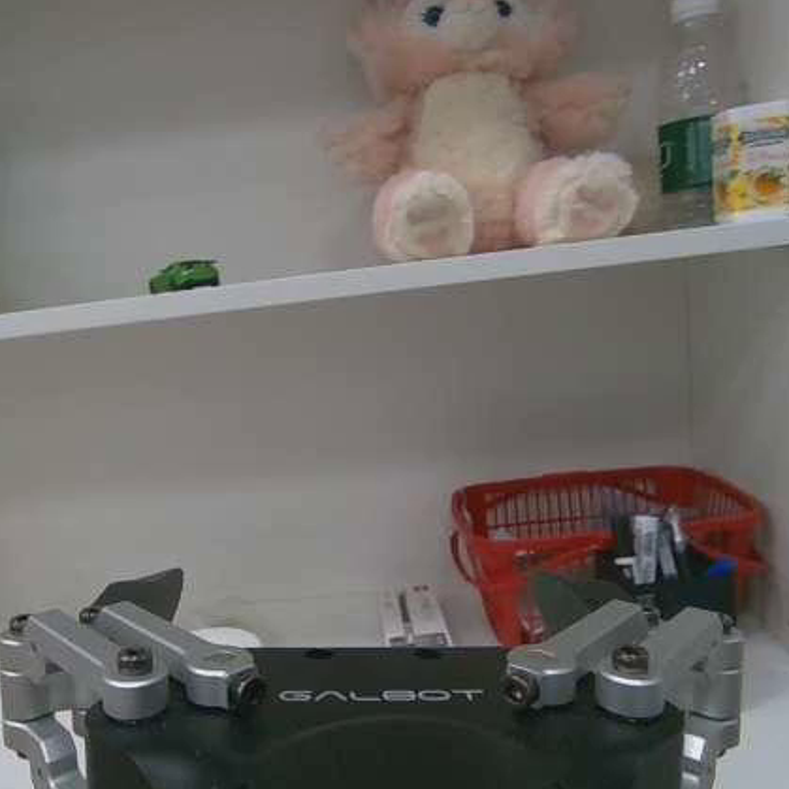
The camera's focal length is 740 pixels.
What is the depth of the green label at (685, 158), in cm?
56.0
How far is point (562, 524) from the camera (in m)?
0.766
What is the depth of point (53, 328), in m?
0.545
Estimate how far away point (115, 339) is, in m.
0.789
